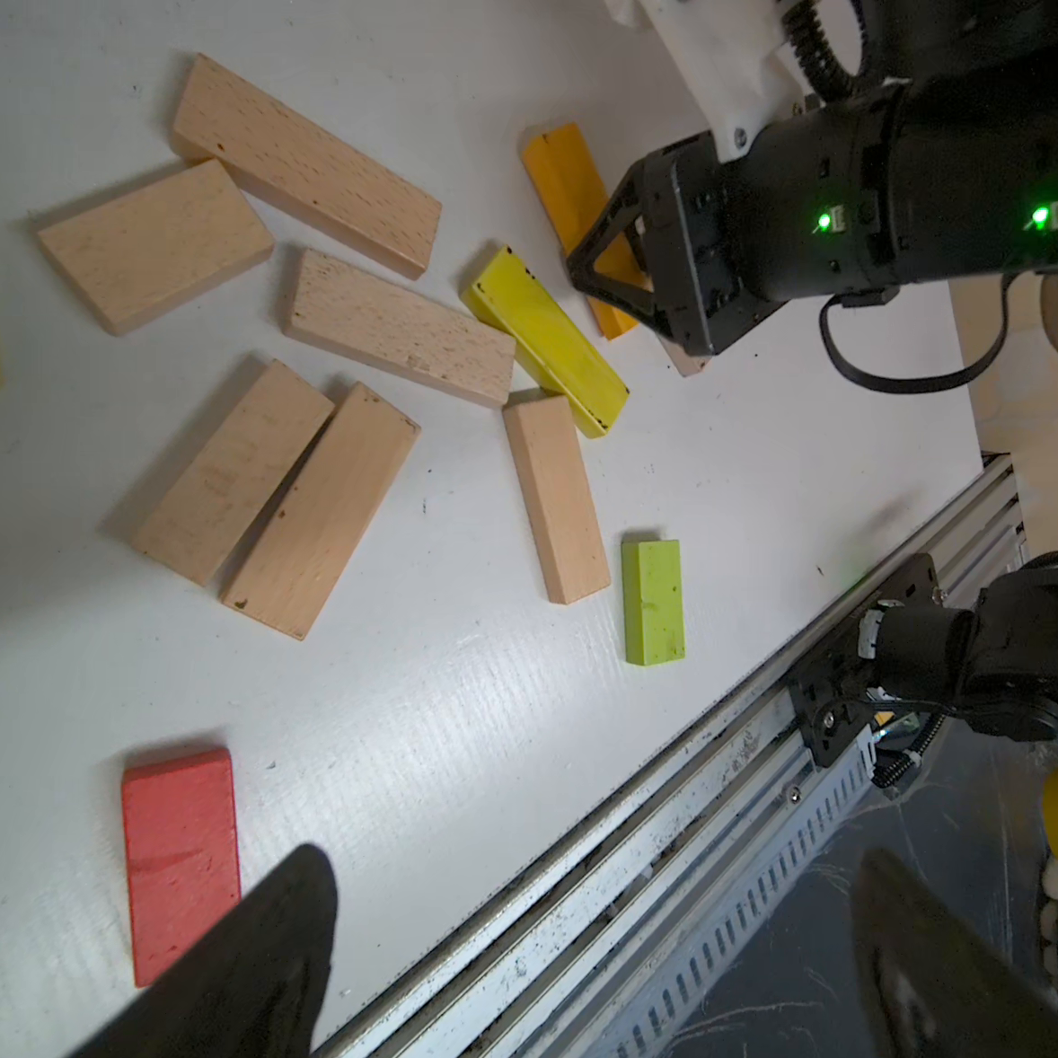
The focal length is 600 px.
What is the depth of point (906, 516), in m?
0.48
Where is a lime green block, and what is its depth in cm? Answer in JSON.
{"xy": [648, 559], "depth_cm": 30.6}
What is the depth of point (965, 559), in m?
0.54
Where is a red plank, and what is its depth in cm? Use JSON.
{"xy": [180, 817], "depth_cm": 18.9}
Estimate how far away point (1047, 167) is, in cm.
15.2
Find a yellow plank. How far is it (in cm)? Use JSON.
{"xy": [504, 297], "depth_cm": 26.2}
